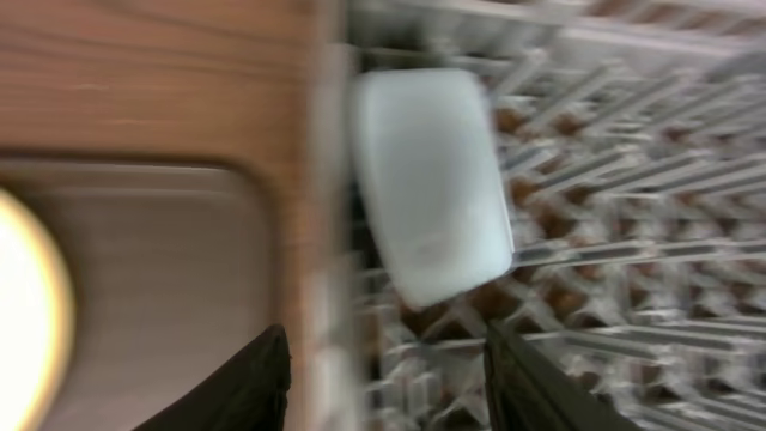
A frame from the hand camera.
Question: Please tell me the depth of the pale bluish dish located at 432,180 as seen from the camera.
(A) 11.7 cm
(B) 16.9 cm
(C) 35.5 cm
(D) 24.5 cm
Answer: (B) 16.9 cm

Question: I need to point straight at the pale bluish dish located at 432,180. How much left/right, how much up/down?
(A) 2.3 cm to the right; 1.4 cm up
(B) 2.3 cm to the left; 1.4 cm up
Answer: (A) 2.3 cm to the right; 1.4 cm up

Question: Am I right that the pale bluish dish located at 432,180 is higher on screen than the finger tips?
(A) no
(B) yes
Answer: (B) yes

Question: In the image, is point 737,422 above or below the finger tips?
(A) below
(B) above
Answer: (A) below

